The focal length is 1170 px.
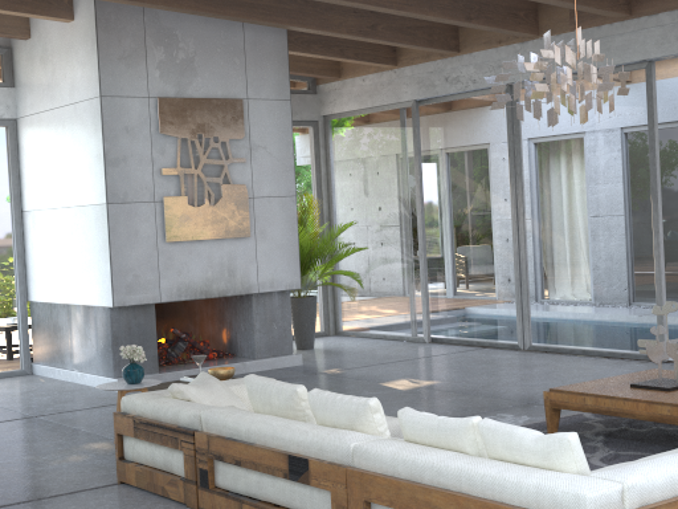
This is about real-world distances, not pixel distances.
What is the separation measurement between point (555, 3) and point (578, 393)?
420cm

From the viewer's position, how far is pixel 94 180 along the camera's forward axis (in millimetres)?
10907

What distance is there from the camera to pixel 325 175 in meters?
14.6

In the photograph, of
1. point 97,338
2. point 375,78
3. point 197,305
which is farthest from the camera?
point 375,78

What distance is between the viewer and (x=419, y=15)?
10555 millimetres

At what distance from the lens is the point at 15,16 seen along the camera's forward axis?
11.9 m

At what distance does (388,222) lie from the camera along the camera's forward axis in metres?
13.7

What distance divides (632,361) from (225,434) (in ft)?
19.5

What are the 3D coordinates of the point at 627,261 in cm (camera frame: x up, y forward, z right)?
(-7, 1088, 269)

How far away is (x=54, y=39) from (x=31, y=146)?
125 centimetres

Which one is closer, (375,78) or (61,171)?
(61,171)

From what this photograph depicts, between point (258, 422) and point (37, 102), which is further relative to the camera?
point (37, 102)

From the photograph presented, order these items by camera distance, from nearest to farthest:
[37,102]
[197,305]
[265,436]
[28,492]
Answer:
[265,436] → [28,492] → [37,102] → [197,305]

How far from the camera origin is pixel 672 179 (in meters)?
15.6

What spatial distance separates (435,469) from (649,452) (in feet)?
8.84

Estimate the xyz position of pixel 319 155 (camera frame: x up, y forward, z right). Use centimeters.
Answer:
(123, 1461, -24)

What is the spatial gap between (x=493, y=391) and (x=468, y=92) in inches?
162

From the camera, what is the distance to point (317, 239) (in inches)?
512

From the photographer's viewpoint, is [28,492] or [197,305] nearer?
[28,492]

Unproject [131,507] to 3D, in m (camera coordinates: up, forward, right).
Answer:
(-1.35, 6.33, -1.10)

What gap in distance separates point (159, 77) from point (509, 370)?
13.9 feet

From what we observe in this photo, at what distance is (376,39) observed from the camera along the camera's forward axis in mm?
11728

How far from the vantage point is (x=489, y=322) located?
12.5 metres
